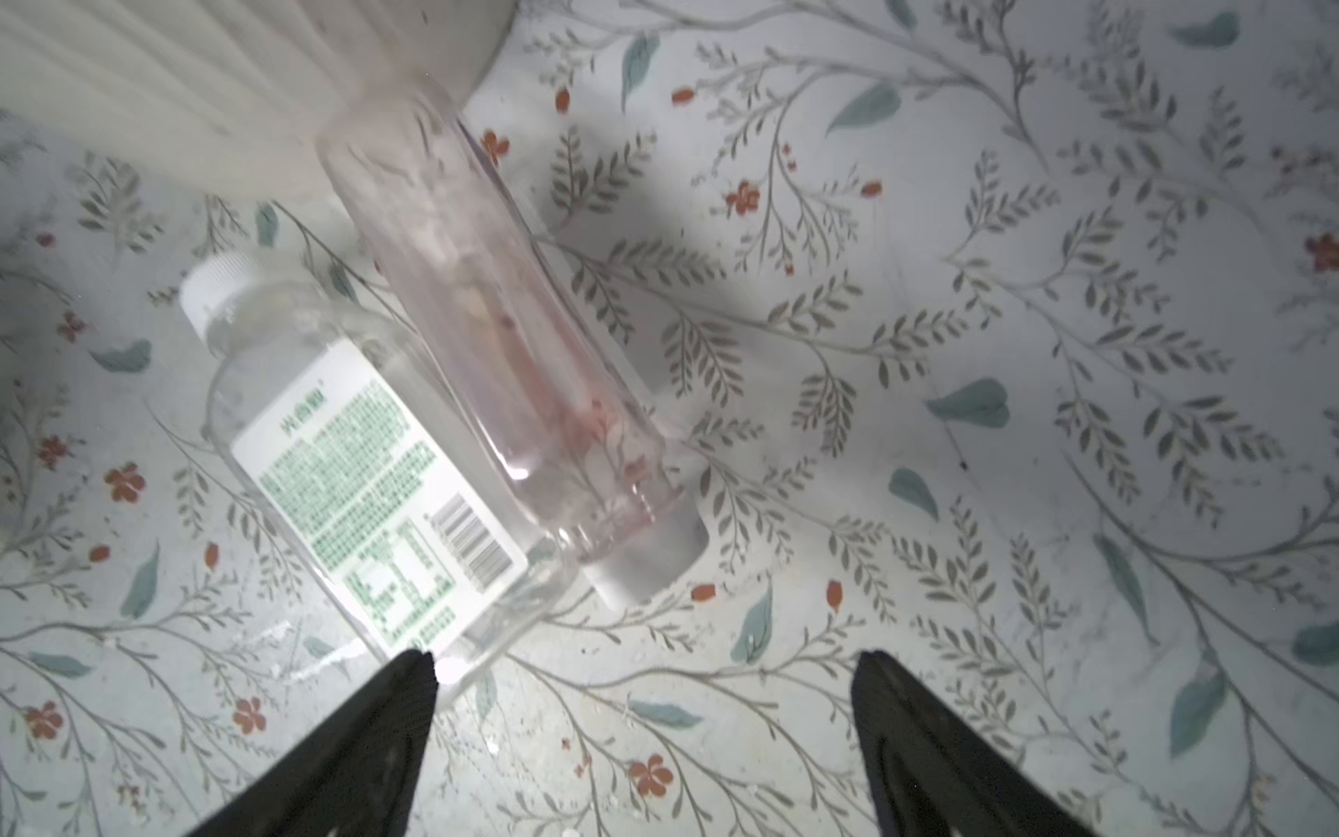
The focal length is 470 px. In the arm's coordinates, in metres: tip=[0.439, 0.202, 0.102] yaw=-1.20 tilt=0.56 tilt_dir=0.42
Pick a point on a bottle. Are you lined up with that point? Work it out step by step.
Bottle: at (337, 428)
Spot straight below the gripper: (656, 606)
Offset right in the image: about -0.103 m
Offset up in the image: about 0.050 m
Image right, in the arm's axes = (cos(yaw), sin(yaw)) = (cos(-1.20), sin(-1.20)) = (0.362, -0.932)
Image up, in the arm's axes = (-sin(yaw), cos(yaw)) = (0.932, 0.362)
Move = offset right * image right + offset up * image up = -0.103 * (0.362, -0.932) + 0.050 * (0.932, 0.362) = (0.009, 0.114) m
Target = tip + move = (0.439, 0.202) + (0.009, 0.114) = (0.448, 0.316) m
Distance to move = sqrt(0.009^2 + 0.114^2) = 0.114 m
Lined up (within 0.02 m)? 0.114 >= 0.02, so no
